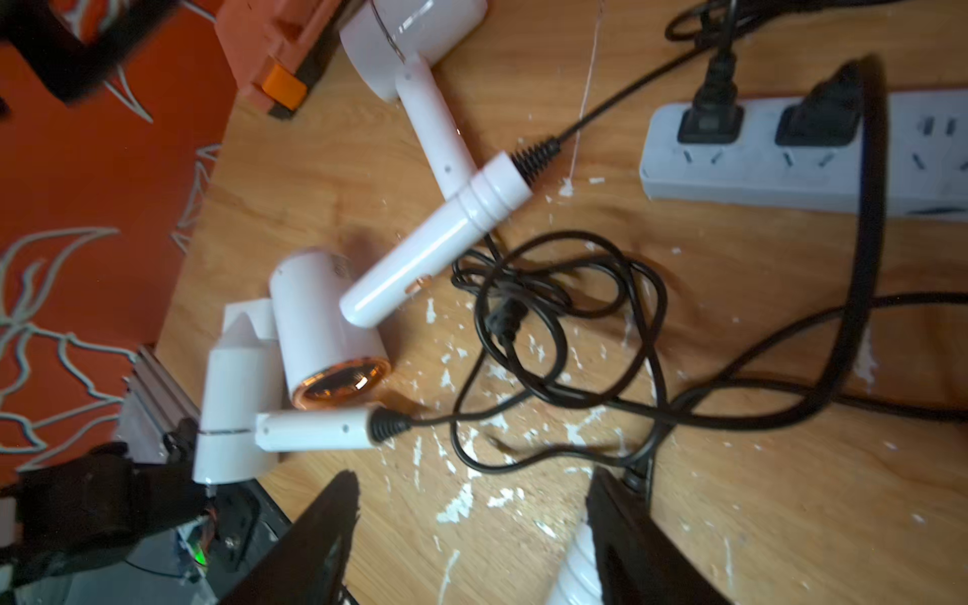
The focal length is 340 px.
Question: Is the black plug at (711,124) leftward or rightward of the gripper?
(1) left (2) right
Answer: (2) right

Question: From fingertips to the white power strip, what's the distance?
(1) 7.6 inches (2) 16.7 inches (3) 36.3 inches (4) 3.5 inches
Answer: (1) 7.6 inches

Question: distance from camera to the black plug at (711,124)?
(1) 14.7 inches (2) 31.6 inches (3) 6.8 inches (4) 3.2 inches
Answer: (3) 6.8 inches

